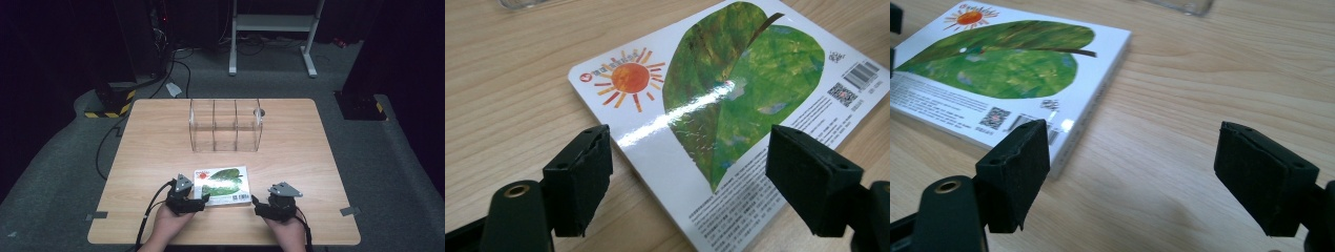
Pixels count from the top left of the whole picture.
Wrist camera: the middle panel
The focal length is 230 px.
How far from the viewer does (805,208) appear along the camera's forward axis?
0.073 m

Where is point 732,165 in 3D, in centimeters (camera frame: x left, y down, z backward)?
(-2.9, 1.8, -10.2)

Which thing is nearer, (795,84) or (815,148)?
(815,148)

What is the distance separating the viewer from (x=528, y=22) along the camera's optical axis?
165 mm

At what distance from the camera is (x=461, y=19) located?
158mm

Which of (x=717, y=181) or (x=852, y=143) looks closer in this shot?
(x=717, y=181)

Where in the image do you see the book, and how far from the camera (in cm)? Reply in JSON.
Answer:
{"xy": [718, 120], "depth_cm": 11.6}

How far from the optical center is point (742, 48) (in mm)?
155

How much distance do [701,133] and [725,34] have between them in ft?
0.298

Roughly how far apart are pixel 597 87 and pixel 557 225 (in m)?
0.083

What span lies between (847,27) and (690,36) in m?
0.164

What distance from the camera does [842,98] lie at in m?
0.147

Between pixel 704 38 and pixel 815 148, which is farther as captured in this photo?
pixel 704 38

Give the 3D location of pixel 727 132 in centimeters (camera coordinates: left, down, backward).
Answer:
(-2.9, 0.3, -11.2)

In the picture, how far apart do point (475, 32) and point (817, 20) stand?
0.279m

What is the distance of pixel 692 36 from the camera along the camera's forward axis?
157 mm

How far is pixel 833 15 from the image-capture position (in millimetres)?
219

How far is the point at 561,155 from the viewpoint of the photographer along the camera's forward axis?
0.069 metres
